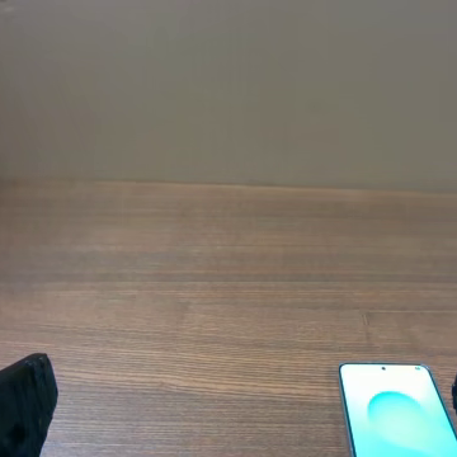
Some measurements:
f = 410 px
Q: Is the phone to the gripper's left or to its right?
A: Right.
Q: To get the phone straight ahead of the gripper, up or down in its camera view?
A: Down.
Q: How far does the hand need to go straight ahead to be even with the phone, in centimetres?
A: 12.0 centimeters.
